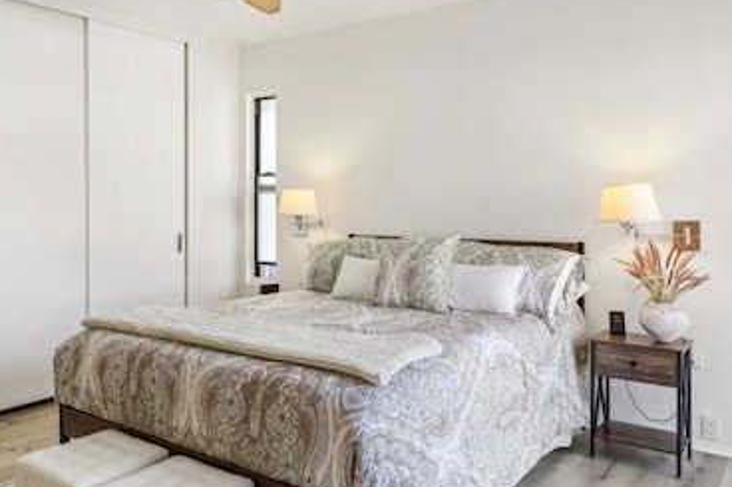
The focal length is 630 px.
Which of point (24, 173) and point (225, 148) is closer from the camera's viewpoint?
point (24, 173)

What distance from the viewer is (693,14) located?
3.50 metres

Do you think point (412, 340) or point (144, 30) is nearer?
point (412, 340)

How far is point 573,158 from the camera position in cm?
390

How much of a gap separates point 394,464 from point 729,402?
238 cm

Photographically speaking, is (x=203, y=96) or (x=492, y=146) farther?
(x=203, y=96)

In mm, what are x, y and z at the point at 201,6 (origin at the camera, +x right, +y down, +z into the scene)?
(-1168, -1683, 4303)

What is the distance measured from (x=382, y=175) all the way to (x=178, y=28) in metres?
2.04

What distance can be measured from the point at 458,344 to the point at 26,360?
10.0ft

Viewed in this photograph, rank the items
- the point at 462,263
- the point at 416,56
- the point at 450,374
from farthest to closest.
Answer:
the point at 416,56, the point at 462,263, the point at 450,374

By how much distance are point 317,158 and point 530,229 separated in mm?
1862

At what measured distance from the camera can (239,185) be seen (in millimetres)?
5604

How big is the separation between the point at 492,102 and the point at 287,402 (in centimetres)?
276

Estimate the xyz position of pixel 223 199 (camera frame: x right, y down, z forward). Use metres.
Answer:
(-1.26, -0.39, 5.47)

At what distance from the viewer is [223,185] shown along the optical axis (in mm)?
5457

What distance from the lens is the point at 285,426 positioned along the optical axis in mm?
2124

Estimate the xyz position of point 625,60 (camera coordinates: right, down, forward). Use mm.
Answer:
(1512, -1078, 3713)

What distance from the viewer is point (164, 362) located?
2.50 m

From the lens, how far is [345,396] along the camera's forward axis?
2.05m

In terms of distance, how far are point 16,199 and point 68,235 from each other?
0.43 metres

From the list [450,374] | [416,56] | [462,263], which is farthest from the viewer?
[416,56]

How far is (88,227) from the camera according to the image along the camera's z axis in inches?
175

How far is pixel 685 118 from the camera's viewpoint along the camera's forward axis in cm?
355
